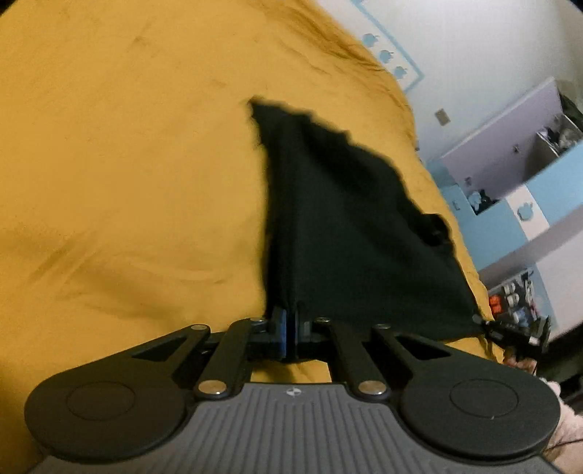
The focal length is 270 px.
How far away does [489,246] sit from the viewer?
5.236 feet

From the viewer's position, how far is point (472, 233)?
5.686 feet

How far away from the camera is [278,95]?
0.398m

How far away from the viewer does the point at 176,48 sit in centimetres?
25.1

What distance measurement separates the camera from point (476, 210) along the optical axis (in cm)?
183.9

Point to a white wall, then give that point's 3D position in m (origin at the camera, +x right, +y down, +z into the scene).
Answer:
(485, 51), at (1.541, -1.528, 1.357)

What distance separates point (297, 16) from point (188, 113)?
4.440ft

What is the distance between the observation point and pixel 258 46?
1.691 ft

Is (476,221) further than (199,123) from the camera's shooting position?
Yes

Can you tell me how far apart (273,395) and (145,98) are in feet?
0.736

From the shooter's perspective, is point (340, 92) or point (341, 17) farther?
point (341, 17)

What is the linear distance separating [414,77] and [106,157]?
7.346 ft

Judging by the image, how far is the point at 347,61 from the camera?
1.310 meters

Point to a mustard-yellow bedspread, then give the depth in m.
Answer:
(128, 175), 0.129 m

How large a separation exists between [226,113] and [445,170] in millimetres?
2404

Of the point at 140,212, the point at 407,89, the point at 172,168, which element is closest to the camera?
the point at 140,212

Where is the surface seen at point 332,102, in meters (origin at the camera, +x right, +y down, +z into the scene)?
(0.104, -0.374, 0.658)

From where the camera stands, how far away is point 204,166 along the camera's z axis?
18.6cm

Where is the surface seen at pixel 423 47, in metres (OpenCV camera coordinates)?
(0.978, -1.453, 1.477)

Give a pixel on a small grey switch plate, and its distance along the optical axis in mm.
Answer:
(442, 117), 1935 mm
